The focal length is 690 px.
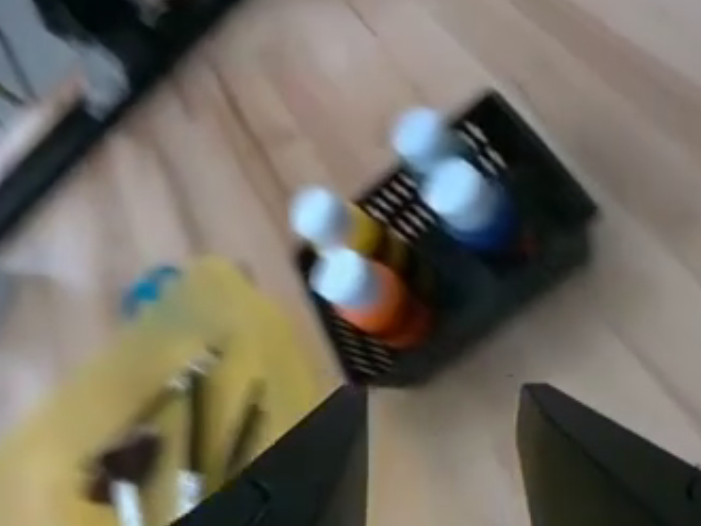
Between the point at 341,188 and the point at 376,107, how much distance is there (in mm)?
68

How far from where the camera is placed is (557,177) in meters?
0.34

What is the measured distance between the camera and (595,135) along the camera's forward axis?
402 millimetres

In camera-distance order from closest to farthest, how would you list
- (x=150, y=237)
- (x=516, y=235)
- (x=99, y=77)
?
(x=516, y=235)
(x=150, y=237)
(x=99, y=77)

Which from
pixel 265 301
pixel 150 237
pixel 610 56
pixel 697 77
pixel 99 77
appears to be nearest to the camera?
pixel 697 77

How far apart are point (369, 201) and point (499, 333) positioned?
107 millimetres

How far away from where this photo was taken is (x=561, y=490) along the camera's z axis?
8.5 cm

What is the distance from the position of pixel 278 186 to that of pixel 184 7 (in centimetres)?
27.7

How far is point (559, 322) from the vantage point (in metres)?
0.36

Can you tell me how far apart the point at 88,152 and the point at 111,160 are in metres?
0.05

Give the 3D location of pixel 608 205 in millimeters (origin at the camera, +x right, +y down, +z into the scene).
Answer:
(144, -32, 378)

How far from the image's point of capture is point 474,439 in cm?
36.4

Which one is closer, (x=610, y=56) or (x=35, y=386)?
(x=610, y=56)

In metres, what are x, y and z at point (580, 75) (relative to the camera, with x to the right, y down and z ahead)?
(0.143, -0.116, 0.425)

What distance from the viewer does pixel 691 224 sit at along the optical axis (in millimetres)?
347

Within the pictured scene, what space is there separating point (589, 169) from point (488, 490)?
0.622ft

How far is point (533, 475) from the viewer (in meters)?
0.10

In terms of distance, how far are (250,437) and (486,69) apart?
294 millimetres

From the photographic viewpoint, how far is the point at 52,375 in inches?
23.86

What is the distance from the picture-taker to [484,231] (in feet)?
1.05

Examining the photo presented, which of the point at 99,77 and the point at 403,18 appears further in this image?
the point at 99,77

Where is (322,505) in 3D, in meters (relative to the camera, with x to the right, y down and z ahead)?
(-0.003, 0.023, 0.066)

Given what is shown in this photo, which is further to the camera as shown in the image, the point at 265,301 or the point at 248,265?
the point at 248,265
